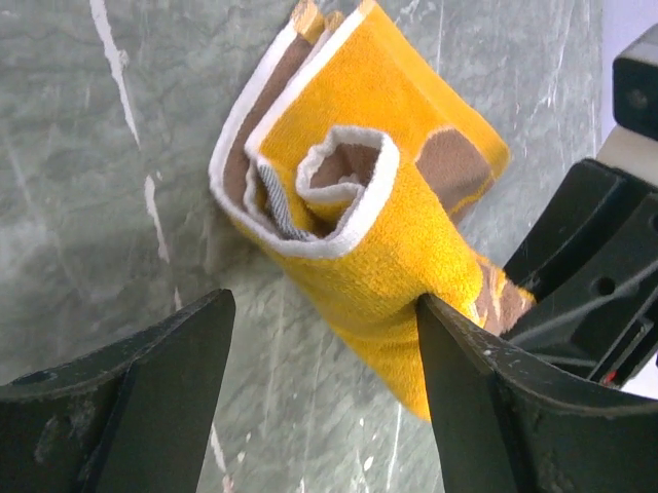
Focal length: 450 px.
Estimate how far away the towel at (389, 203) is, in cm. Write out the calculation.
Physical span ≈ 14.7 cm
Edge pixels: (259, 64), (506, 329)
Span in pixels = sqrt((506 - 259)^2 + (329 - 64)^2) = 362 px
Depth = focal length * physical span / span in pixels = 450 * 14.7 / 362 = 18.3 cm
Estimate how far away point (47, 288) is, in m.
0.13
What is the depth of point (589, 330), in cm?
19.0
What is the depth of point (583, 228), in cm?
19.0
